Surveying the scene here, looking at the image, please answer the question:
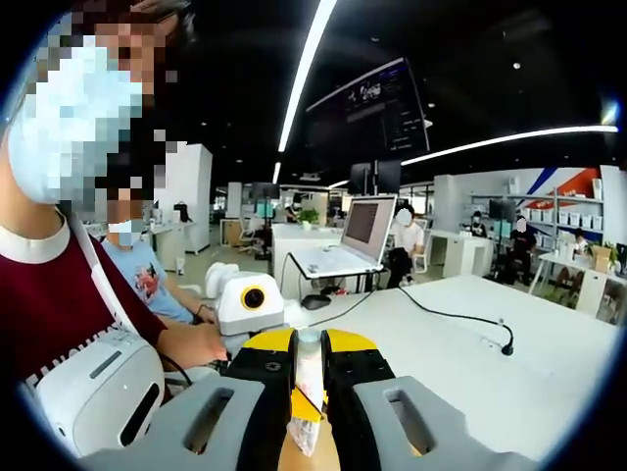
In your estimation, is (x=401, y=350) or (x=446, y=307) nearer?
(x=401, y=350)

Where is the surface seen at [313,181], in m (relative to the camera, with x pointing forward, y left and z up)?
(5.200, -0.073, 1.428)

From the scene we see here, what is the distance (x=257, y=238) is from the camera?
436.2cm

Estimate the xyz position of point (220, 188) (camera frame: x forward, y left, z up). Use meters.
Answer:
(4.930, 2.321, 1.237)

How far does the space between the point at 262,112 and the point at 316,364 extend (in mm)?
3904

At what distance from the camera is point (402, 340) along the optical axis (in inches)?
16.70

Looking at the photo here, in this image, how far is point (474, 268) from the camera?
10.013 feet

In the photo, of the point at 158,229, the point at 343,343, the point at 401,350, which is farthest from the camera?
the point at 158,229

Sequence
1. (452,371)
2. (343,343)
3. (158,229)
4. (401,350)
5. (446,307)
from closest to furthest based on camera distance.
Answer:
(343,343) < (452,371) < (401,350) < (446,307) < (158,229)

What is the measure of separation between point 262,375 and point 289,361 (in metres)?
0.015

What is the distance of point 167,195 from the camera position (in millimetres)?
3526

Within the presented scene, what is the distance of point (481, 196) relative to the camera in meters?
3.928

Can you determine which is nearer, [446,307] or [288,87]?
[446,307]

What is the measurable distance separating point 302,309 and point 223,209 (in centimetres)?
498.9

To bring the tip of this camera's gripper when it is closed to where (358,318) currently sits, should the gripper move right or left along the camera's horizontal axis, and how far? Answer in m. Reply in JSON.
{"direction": "right", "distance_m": 0.126}

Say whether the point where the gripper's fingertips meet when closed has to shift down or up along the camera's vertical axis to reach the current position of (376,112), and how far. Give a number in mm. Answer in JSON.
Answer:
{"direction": "up", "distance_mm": 492}

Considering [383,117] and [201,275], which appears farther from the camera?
[201,275]

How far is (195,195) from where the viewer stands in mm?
3698

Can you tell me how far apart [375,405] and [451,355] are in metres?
0.467

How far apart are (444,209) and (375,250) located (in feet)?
17.890

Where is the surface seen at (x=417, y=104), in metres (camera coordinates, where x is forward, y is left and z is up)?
(0.478, -0.332, 0.406)

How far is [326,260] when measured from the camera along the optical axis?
0.745 meters

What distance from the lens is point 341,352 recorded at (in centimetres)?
8.2

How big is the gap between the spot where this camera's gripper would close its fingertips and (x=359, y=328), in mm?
429

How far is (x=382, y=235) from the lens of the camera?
0.671 m

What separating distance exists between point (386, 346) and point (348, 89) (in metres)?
0.897

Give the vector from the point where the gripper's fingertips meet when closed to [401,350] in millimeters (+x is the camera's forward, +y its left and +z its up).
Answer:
(255, -194, -203)
